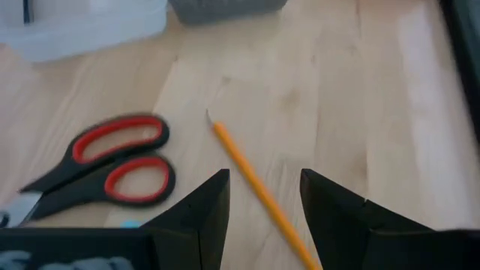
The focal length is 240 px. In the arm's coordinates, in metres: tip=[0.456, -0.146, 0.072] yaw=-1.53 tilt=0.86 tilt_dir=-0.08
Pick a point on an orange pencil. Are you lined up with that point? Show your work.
Orange pencil: pixel (264, 195)
Going straight down, the gripper lands at: (240, 210)
Gap right in the picture ≈ 0.016 m
Gap up in the picture ≈ 0.010 m
Picture right, in the arm's axes = (cos(yaw), sin(yaw)) = (cos(-1.53), sin(-1.53)) = (0.041, -0.999)
Picture up, in the arm's axes = (-sin(yaw), cos(yaw)) = (0.999, 0.041)
Move = gap right · picture right + gap up · picture up = 0.016 · (0.041, -0.999) + 0.010 · (0.999, 0.041) = (0.011, -0.016) m
Goal = tip + move = (0.456, -0.146) + (0.011, -0.016) = (0.467, -0.162) m
Length of the move = √(0.011² + (-0.016)²) = 0.019 m
Lined up (within 0.02 m)? 0.019 < 0.02, so yes
